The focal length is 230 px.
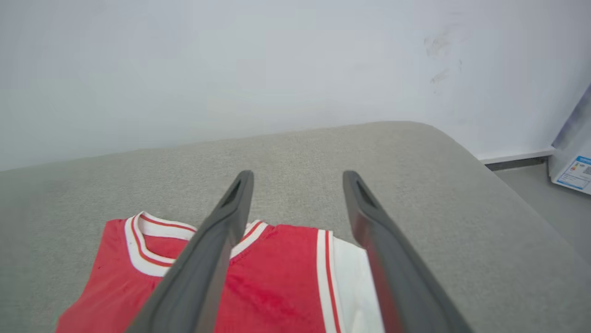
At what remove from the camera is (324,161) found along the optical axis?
0.350 m

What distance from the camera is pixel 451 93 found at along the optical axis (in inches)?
23.20

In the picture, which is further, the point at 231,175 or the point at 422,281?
the point at 231,175

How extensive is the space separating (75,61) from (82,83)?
0.048 meters

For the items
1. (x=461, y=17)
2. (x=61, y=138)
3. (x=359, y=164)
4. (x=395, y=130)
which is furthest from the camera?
(x=61, y=138)

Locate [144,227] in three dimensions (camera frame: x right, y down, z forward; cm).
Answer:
(-16.7, 7.1, 24.8)

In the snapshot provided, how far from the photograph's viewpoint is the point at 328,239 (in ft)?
0.782

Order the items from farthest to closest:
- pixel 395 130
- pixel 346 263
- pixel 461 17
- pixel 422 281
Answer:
pixel 461 17 → pixel 395 130 → pixel 346 263 → pixel 422 281

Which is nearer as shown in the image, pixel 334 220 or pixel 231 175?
pixel 334 220

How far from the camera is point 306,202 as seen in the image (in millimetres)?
286

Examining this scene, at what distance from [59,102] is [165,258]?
1.999 feet

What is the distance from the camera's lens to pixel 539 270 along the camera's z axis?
201mm

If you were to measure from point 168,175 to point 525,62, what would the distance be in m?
0.872

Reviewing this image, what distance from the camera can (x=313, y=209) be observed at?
276 mm

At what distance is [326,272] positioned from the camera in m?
0.211

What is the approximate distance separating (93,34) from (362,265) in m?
0.660

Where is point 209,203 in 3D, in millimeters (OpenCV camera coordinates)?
(-111, 52, 297)

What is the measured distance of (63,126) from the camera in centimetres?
57.2

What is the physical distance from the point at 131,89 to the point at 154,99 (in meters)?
0.053

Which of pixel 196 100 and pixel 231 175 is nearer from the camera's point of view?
pixel 231 175

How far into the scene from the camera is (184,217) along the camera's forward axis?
282 mm

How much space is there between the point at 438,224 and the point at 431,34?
0.469m

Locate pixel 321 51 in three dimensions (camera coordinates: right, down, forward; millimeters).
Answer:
(62, -255, 510)
